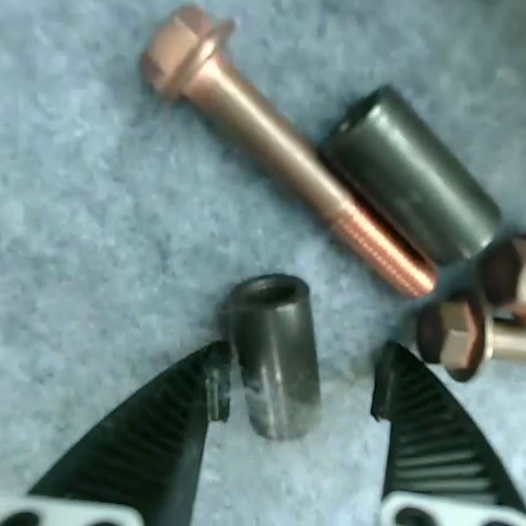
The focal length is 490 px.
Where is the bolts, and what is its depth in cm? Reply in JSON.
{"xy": [279, 164], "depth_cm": 9.6}
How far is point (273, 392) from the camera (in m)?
0.110
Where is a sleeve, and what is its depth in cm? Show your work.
Location: (275, 357)
Edge pixels: (264, 275), (282, 439)
Apparent span = √((282 - 264)² + (439 - 275)²) = 165 px
Actual span ≈ 3.8 cm
Depth = focal length · actual span / apparent span = 490 · 3.8 / 165 = 11.3 cm
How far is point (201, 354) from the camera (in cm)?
11.3
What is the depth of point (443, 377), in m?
0.123
